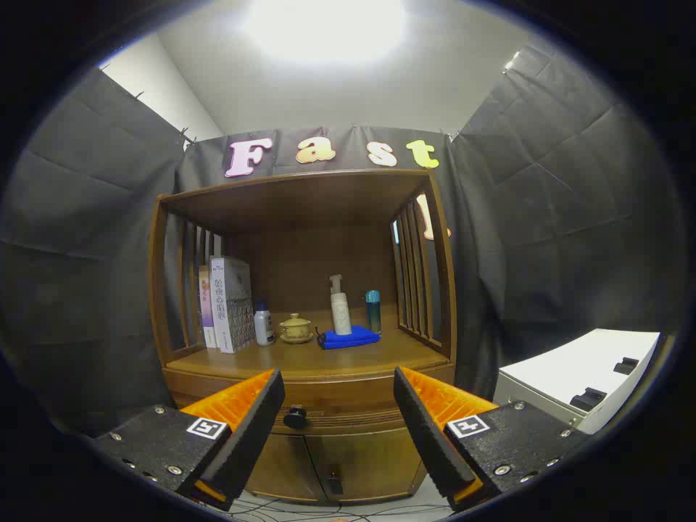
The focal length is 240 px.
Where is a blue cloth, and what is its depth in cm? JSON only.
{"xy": [361, 338], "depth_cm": 53.1}
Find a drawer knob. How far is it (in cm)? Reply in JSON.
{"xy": [293, 419], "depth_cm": 29.5}
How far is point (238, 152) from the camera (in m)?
1.178
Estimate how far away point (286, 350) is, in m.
0.511
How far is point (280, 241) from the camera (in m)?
0.711
